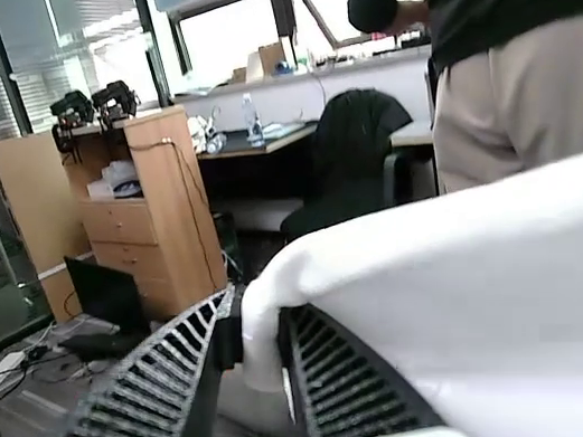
Question: Can you tell how far the spot at (518, 73) is from the camera in m? Just the number.
Answer: 0.52

Question: I'd like the distance from the camera to the spot at (251, 247). [m] Just the number.
Answer: 2.12

Question: Is the camera more than 1.4 m away from the spot at (279, 187)?
Answer: yes

Question: Please report the distance between the lens and the spot at (62, 36). [m] Just the number.
Answer: 2.43

Question: Less than 5 m between the lens and the spot at (54, 88)?
Answer: yes

